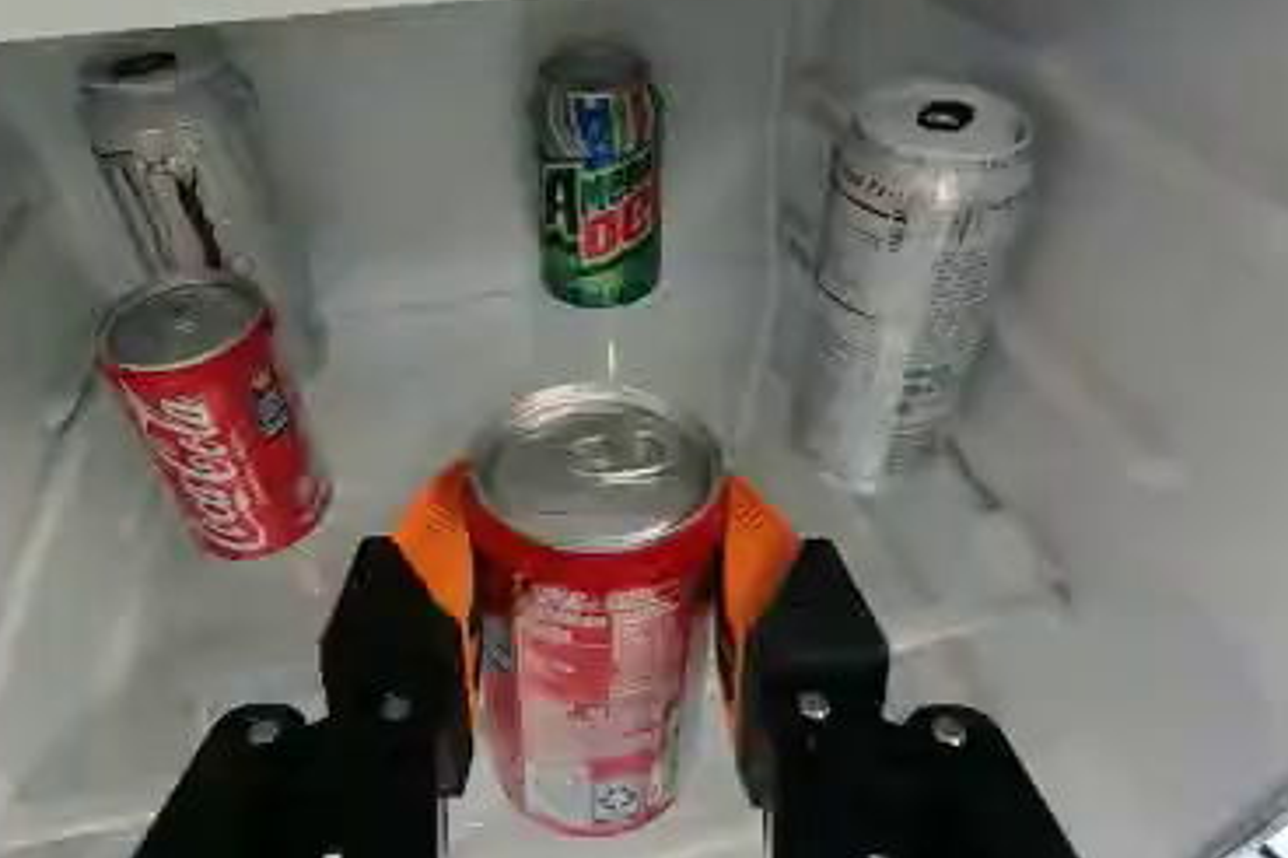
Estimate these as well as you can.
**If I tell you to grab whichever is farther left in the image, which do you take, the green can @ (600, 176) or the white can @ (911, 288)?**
the green can

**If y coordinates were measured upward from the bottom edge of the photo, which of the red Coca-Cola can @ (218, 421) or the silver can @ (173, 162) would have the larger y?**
the silver can

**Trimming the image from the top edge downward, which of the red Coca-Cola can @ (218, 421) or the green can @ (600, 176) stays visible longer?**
the red Coca-Cola can

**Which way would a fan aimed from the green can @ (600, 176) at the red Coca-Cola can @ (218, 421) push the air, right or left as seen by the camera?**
left

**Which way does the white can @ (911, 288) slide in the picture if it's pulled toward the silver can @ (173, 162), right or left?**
left

